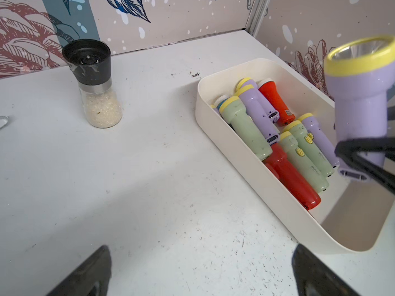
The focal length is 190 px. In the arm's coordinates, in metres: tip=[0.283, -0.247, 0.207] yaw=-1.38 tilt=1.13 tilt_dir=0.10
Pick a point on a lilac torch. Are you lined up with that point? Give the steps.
Lilac torch: pixel (359, 98)
Spot straight below the gripper: (172, 281)
Error right in the image ≈ 0.123 m
Error up in the image ≈ 0.099 m
Image right, in the arm's axes = (cos(yaw), sin(yaw)) = (cos(-1.38), sin(-1.38)) = (0.190, -0.982)
Image up, in the arm's axes = (-sin(yaw), cos(yaw)) = (0.982, 0.190)
Move = error right · image right + error up · image up = 0.123 · (0.190, -0.982) + 0.099 · (0.982, 0.190) = (0.121, -0.102) m
Goal = tip + move = (0.283, -0.247) + (0.121, -0.102) = (0.404, -0.349) m
Length of the move = √(0.121² + (-0.102)²) = 0.158 m
Lined up (within 0.02 m)? 0.158 ≥ 0.02, so no
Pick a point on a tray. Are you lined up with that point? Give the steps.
Tray: pixel (250, 170)
Spot straight below the gripper: (172, 281)
Error right in the image ≈ 0.116 m
Error up in the image ≈ 0.143 m
Image right, in the arm's axes = (cos(yaw), sin(yaw)) = (cos(-1.38), sin(-1.38)) = (0.190, -0.982)
Image up, in the arm's axes = (-sin(yaw), cos(yaw)) = (0.982, 0.190)
Move = error right · image right + error up · image up = 0.116 · (0.190, -0.982) + 0.143 · (0.982, 0.190) = (0.162, -0.087) m
Goal = tip + move = (0.283, -0.247) + (0.162, -0.087) = (0.445, -0.334) m
Length of the move = √(0.162² + (-0.087)²) = 0.184 m
Lined up (within 0.02 m)? 0.184 ≥ 0.02, so no
